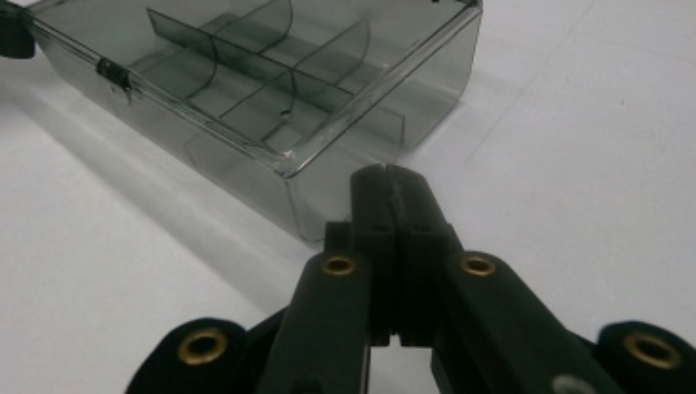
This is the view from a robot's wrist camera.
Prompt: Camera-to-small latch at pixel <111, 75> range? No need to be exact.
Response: 16 centimeters

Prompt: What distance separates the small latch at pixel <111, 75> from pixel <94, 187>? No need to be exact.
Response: 5 centimeters

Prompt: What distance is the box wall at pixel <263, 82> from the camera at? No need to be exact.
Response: 21 centimeters

